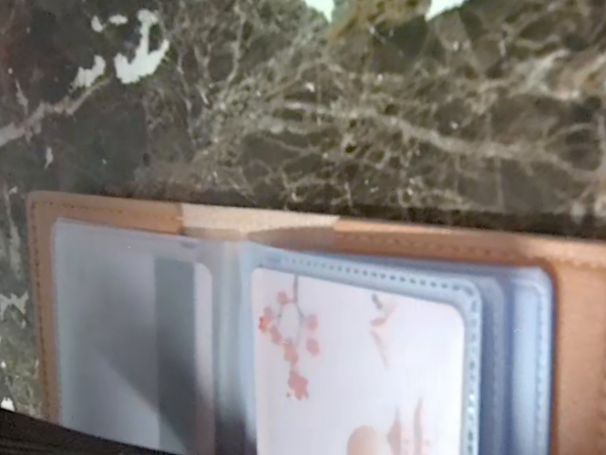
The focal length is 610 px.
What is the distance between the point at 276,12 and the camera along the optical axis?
135 millimetres

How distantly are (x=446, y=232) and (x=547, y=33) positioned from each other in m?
0.035

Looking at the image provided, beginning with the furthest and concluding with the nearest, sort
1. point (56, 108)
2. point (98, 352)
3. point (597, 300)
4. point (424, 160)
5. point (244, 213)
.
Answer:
point (56, 108) → point (98, 352) → point (244, 213) → point (424, 160) → point (597, 300)

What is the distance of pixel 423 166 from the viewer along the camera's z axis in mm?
112

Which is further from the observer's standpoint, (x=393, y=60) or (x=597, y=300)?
(x=393, y=60)

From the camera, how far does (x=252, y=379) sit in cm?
13.1

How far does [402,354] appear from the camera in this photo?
0.102 meters

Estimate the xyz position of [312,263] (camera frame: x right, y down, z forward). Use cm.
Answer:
(0.3, 0.7, 11.8)

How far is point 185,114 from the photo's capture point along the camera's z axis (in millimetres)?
155

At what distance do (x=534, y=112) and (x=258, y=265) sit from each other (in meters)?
0.061

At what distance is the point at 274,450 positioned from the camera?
12.7 cm

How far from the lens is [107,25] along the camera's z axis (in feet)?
0.568

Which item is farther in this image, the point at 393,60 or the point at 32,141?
the point at 32,141

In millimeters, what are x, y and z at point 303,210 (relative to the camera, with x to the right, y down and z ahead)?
(1, -3, 131)

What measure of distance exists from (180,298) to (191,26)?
5.8 cm

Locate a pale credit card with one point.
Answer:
[358,409]

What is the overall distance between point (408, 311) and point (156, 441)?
0.083m

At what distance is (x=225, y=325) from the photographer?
138mm
